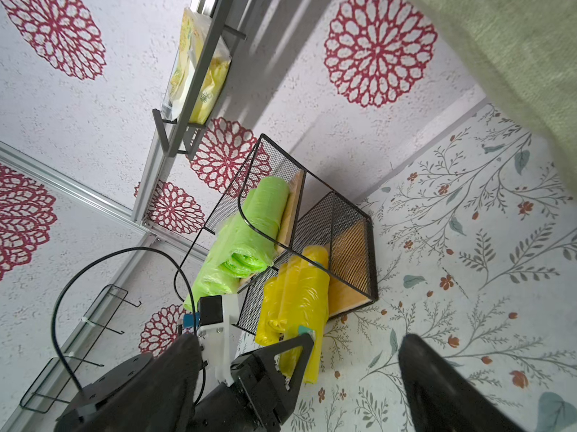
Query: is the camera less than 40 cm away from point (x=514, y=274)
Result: yes
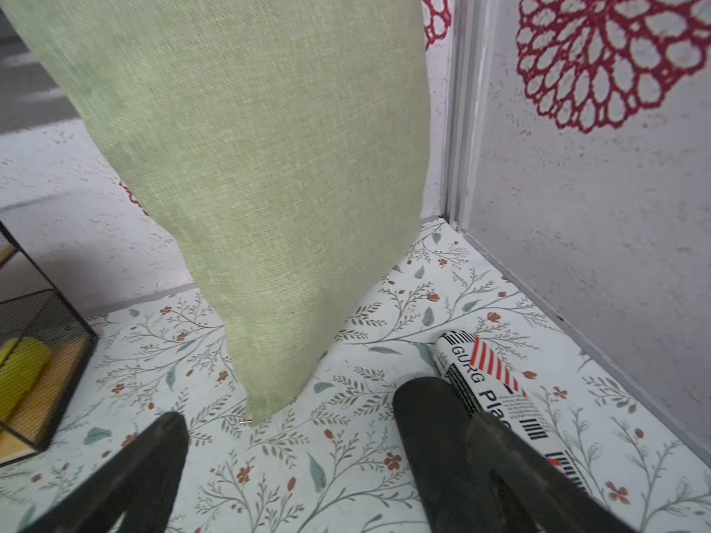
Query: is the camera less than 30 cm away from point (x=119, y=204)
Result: no
